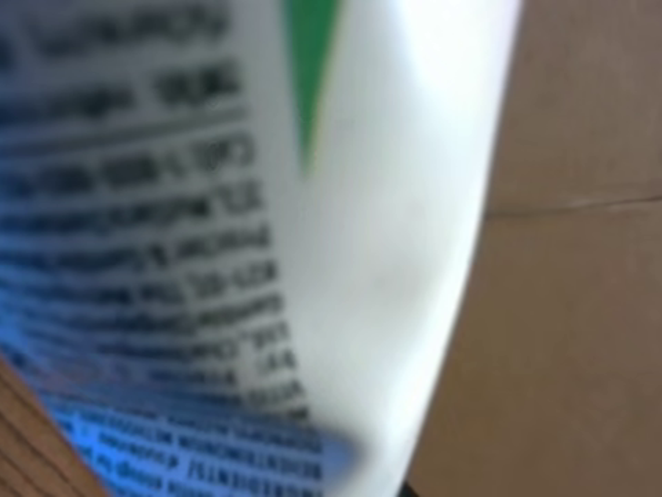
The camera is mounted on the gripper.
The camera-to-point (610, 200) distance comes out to 14.9 centimetres.
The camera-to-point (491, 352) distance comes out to 18.5 centimetres.
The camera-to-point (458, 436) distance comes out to 21.4 centimetres.
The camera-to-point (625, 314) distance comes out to 17.2 centimetres.
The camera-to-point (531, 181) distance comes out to 14.6 centimetres.
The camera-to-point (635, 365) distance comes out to 18.4 centimetres.
